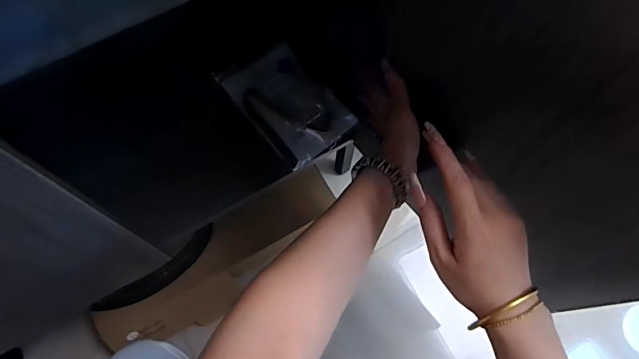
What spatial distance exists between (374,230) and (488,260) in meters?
0.119

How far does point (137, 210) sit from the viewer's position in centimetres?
75.2

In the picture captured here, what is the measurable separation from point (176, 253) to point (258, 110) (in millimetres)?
288

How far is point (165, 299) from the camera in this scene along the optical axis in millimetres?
781

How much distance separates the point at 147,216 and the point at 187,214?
2.59 inches

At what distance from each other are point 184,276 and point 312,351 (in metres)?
0.507

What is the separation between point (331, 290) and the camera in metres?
0.370

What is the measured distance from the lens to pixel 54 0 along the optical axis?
705mm

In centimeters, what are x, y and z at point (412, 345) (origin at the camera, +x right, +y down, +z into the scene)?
(16.9, 30.3, 80.5)

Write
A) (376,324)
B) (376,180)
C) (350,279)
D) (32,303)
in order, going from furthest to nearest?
(376,324), (32,303), (376,180), (350,279)

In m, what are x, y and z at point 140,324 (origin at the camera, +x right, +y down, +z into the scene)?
(-0.313, 0.254, 0.775)

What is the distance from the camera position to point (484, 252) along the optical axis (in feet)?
1.075

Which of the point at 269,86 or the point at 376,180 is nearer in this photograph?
the point at 376,180

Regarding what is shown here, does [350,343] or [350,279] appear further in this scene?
[350,343]

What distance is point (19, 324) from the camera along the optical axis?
601 millimetres

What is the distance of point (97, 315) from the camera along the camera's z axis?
771 mm

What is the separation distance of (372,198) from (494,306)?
0.473 feet

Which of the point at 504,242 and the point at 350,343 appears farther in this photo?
the point at 350,343

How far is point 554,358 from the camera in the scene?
12.87 inches

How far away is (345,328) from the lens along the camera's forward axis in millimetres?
855

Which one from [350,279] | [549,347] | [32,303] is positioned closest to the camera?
[549,347]

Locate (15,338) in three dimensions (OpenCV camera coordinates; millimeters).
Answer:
(-421, 220, 612)

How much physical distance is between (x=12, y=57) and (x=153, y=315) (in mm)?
474
